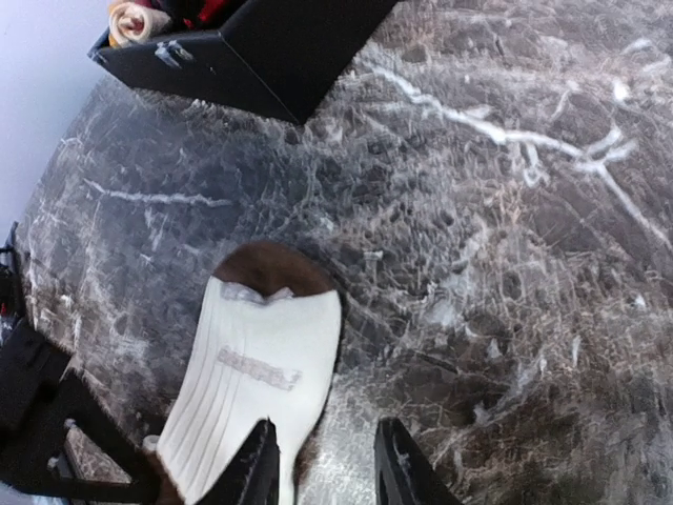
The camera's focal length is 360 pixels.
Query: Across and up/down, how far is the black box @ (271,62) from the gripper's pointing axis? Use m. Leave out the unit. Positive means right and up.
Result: -0.029, 0.104
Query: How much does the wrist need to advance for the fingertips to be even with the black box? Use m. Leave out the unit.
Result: 0.129
